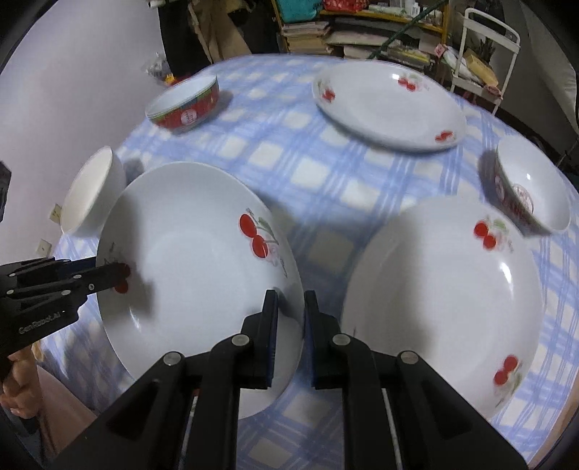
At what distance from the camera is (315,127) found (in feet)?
0.690

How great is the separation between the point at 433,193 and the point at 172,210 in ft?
0.717

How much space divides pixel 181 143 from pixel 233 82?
0.509 feet

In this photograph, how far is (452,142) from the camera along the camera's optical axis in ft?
0.541

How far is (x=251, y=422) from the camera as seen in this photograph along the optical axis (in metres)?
0.129

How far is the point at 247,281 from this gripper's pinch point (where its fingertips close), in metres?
0.034

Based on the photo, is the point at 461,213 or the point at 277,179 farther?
the point at 277,179

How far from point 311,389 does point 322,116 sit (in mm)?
256

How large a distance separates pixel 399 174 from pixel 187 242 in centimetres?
18.9

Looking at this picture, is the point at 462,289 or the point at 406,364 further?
the point at 462,289

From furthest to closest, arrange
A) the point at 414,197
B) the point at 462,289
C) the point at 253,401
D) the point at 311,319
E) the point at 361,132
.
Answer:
the point at 361,132, the point at 414,197, the point at 462,289, the point at 253,401, the point at 311,319

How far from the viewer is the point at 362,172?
0.186 meters

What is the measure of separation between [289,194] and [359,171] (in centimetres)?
6.7

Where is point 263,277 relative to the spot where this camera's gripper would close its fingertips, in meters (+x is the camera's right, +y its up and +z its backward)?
(-0.017, 0.014, -0.008)

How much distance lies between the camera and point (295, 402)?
0.430 feet

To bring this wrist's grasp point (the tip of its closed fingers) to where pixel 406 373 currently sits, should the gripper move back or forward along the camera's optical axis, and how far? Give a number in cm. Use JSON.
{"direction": "back", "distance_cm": 7.2}

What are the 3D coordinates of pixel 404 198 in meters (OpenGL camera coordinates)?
(0.097, 0.035, -0.167)

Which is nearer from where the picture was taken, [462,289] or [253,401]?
[253,401]

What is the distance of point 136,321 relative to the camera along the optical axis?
15.4cm

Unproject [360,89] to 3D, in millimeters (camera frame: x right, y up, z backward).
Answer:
(95, 198, -233)

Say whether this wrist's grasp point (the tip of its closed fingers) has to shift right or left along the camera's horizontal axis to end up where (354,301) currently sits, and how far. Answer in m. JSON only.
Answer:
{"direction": "right", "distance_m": 0.040}

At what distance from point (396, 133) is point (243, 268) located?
204 mm

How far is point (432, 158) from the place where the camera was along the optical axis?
6.89 inches

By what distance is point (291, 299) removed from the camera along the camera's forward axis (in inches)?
4.65

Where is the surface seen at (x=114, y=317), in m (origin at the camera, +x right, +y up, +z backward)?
(-0.153, -0.068, -0.143)

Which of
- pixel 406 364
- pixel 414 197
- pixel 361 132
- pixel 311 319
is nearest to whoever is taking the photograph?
pixel 406 364

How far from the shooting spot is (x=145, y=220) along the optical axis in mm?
159
